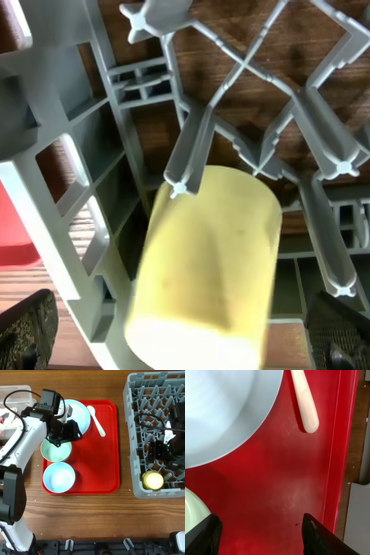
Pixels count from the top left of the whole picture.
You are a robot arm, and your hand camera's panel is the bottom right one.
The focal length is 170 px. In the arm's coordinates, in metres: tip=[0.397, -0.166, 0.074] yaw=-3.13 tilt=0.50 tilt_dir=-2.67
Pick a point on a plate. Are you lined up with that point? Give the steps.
Plate: pixel (189, 416)
Going straight down, the gripper lands at: (225, 478)
Offset right in the picture ≈ -0.028 m
Offset up in the picture ≈ 0.058 m
Picture right, in the arm's axes = (cos(yaw), sin(yaw)) = (cos(-3.13), sin(-3.13)) = (-1.000, -0.012)
Picture up, in the arm's axes = (-sin(yaw), cos(yaw)) = (0.012, -1.000)
Move = offset right × picture right + offset up × picture up = -0.028 × (-1.000, -0.012) + 0.058 × (0.012, -1.000) = (0.029, -0.058) m
Target = tip + move = (0.397, -0.166) + (0.029, -0.058) = (0.426, -0.224) m
Length of the move = √(0.029² + (-0.058)²) = 0.065 m
Lined up (within 0.02 m)? 0.065 ≥ 0.02, so no
